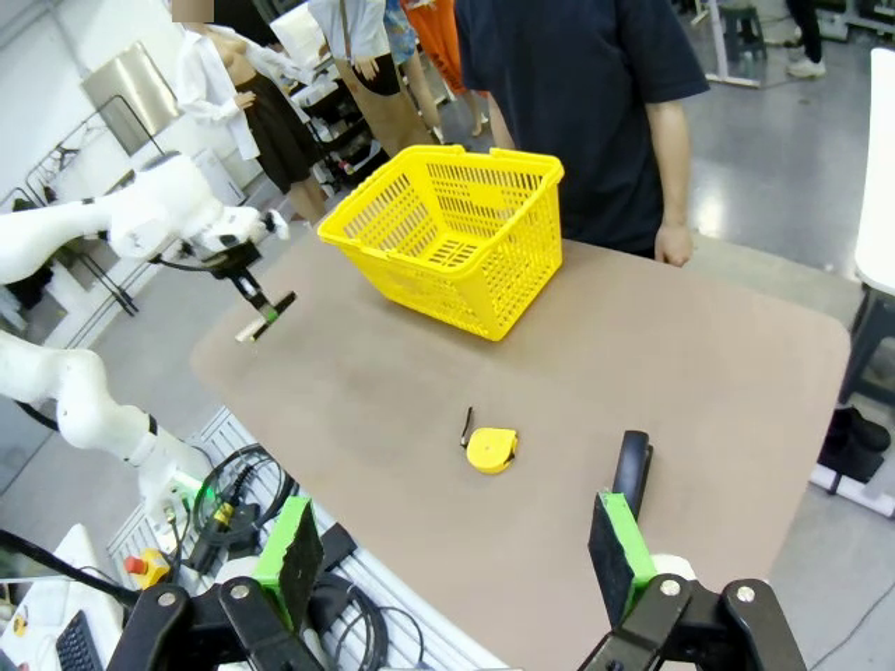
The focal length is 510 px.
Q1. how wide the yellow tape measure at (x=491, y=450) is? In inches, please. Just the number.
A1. 2.5

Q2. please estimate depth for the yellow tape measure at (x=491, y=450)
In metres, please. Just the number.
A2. 0.630

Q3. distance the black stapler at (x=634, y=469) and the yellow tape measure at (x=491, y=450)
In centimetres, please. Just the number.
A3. 18.7

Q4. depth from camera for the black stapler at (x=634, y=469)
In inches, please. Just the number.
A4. 20.2

